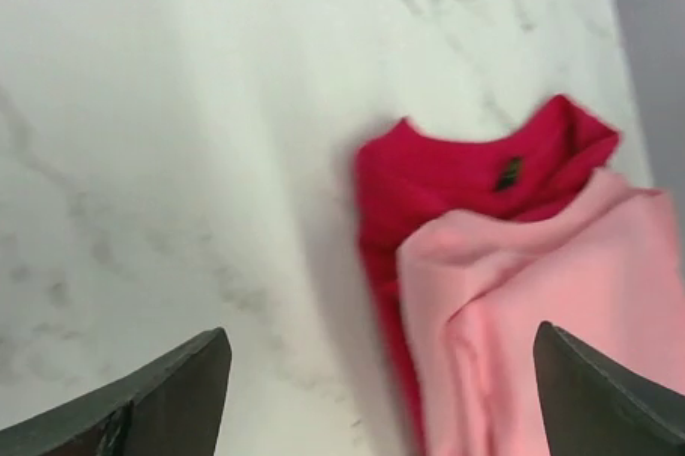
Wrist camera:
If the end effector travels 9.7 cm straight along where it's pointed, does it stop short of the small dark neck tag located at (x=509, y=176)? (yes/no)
yes

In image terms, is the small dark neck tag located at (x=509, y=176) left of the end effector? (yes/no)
no

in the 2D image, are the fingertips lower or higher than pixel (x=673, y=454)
The fingertips are higher in the 2D image.

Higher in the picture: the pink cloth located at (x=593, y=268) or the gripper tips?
The pink cloth located at (x=593, y=268) is higher in the picture.

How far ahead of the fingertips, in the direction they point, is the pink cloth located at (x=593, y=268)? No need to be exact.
That'd be 0.09 m.

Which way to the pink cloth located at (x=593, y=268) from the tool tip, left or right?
The pink cloth located at (x=593, y=268)? right.

